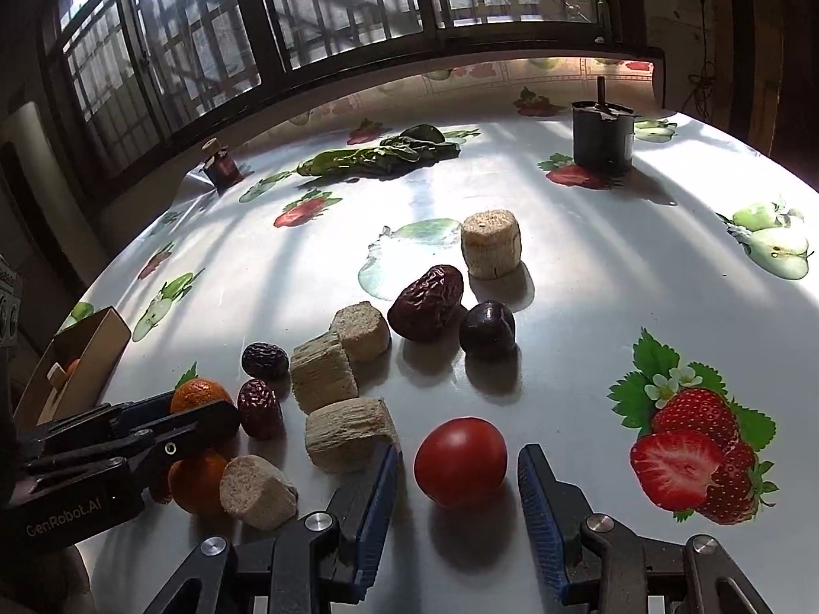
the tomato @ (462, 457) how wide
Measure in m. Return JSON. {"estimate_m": 0.031}
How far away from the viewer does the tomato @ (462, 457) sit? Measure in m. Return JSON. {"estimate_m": 0.107}
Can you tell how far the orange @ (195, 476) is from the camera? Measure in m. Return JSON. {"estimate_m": 0.118}
